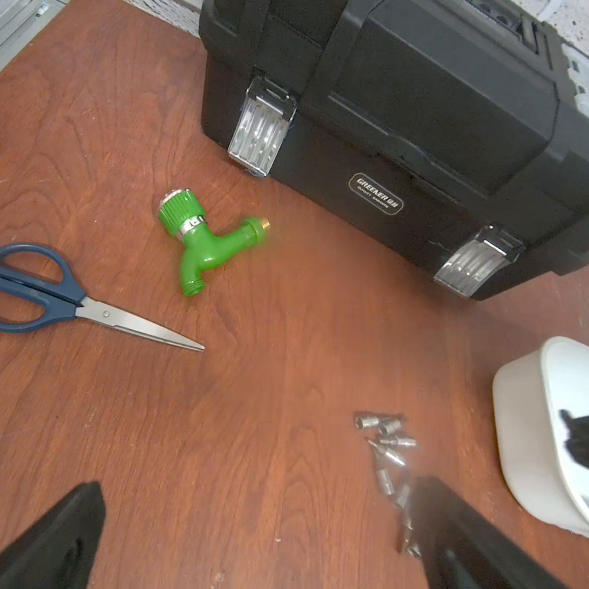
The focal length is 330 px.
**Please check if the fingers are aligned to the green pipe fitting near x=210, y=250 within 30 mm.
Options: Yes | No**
No

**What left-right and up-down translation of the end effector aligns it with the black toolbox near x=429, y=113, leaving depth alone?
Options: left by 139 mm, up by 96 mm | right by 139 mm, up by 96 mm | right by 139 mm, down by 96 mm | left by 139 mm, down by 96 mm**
right by 139 mm, up by 96 mm

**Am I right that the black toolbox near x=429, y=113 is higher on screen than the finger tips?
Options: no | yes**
yes

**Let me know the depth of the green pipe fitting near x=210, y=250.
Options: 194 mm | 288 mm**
288 mm

